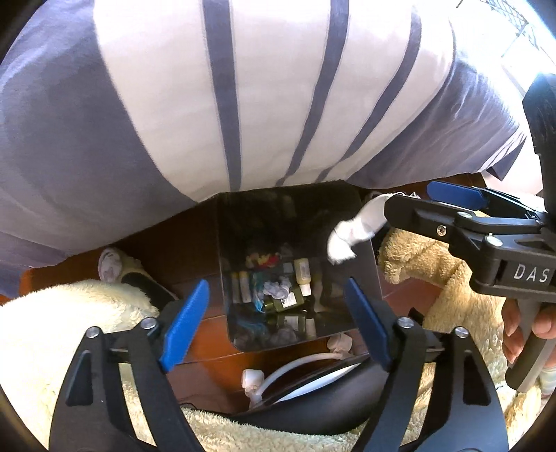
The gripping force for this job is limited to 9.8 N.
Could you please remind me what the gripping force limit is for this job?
The gripping force limit is 9.8 N.

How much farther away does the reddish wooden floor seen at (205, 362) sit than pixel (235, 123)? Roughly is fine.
Estimated 10in.

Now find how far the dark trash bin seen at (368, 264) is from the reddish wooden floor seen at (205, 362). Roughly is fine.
Best guess: 15in.

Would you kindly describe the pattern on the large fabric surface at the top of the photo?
It has white and greyish-blue stripes of different widths.

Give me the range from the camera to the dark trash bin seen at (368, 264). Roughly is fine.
I'd say 10in.

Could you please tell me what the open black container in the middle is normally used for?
It is normally used for holding small items or rubbish.

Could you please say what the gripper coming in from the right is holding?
A white, crumpled, soft-looking item

